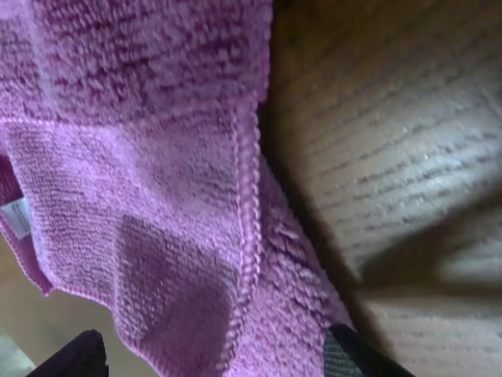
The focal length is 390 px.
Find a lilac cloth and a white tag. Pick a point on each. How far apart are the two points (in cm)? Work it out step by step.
Lilac cloth: at (95, 96), depth ≈ 8.0 cm
White tag: at (14, 210), depth ≈ 19.2 cm
Offset across the image ≈ 7.5 cm
Depth offset = 19.2 − 8.0 = 11.2 cm
Distance = √(offset across the image² + depth offset²) = √(7.5² + 11.2²) = 13.5 cm
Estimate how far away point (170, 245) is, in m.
0.114
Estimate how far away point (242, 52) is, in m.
0.068
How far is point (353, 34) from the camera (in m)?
0.064
